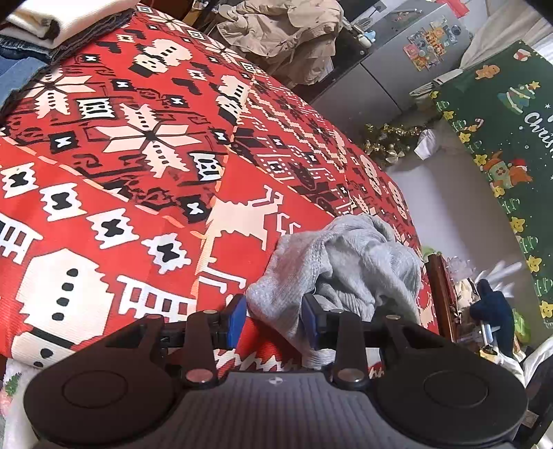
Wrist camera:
the depth at the surface at (406, 197)?
Answer: 1405 mm
Compare the depth of the surface at (343, 29) and the surface at (94, 417). Which is farther?
Answer: the surface at (343, 29)
distance the surface at (329, 106) and the surface at (343, 29)
Answer: 577 mm
Need to know how much deeper the surface at (441, 274) is than the surface at (391, 373).
Answer: 674 mm
Estimate the distance between the camera and the surface at (218, 57).
Answer: 364 mm
Q: distance between the surface at (218, 57) and the surface at (406, 197)?
Answer: 1372 mm
Distance of the surface at (329, 106) from the lens?
Answer: 1577 mm
